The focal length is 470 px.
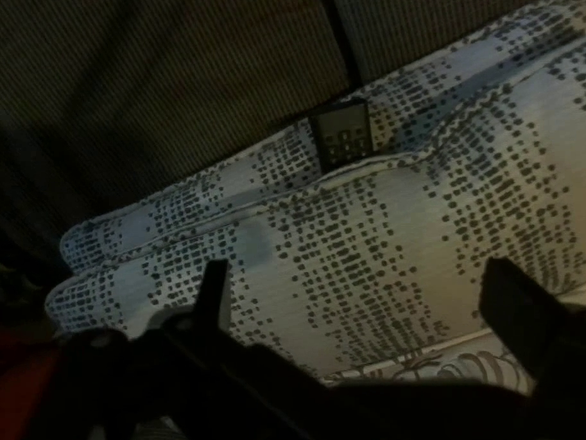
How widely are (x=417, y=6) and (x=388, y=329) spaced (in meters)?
0.276

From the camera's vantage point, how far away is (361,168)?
351mm

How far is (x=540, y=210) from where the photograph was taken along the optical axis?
0.340 m

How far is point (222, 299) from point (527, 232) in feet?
0.931

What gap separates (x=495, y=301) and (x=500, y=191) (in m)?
0.201

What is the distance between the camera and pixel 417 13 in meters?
0.417

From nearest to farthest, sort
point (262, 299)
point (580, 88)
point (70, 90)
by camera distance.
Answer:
point (580, 88), point (262, 299), point (70, 90)

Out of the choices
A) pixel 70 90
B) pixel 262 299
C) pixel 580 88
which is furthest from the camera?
pixel 70 90

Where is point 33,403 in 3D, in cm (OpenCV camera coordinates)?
(-30.4, 21.4, 53.7)

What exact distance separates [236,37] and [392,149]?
177mm

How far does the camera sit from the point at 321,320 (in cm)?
38.1

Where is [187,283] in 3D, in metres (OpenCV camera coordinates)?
(-0.088, 0.053, 0.387)

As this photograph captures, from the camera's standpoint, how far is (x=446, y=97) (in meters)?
0.405

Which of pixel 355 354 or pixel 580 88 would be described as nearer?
pixel 580 88

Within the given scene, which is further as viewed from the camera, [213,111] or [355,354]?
[213,111]

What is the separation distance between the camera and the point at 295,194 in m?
0.363

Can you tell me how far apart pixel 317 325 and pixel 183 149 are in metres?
0.236

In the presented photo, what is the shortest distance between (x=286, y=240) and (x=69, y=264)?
0.281m

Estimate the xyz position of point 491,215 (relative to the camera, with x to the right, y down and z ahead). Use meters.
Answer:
(0.138, -0.003, 0.337)

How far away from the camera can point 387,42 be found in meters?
0.433

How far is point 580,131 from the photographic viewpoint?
32.5 cm

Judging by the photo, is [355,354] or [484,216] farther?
[355,354]

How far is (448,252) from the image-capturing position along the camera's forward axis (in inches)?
13.62
